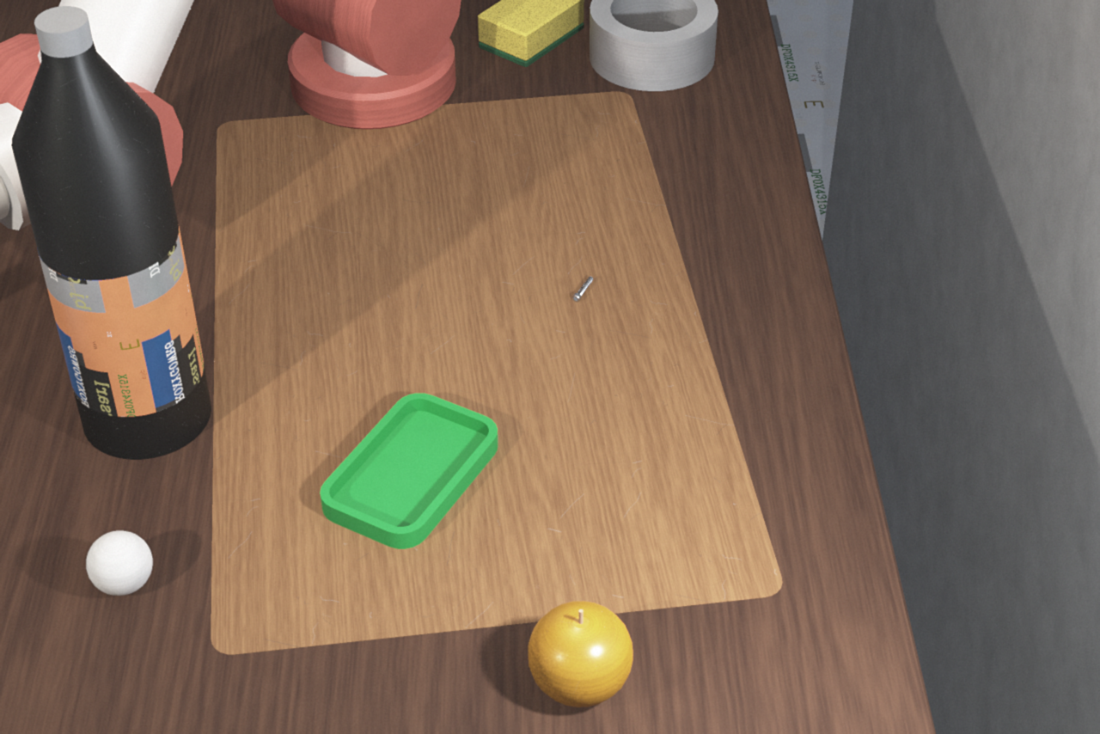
the ball at (119, 563) depth from viewpoint ... 104.8 cm.
the point at (75, 142) distance from viewpoint ... 100.3 cm.
distance the tray at (409, 470) to the ball at (119, 563) ... 20.3 cm.
the bottle at (110, 247) / the point at (840, 361) distance ... 51.4 cm.
range to the tray at (409, 470) ... 115.0 cm.
the bottle at (110, 247) distance from lens ... 104.5 cm.
the point at (86, 383) → the point at (552, 358) length ... 32.4 cm.
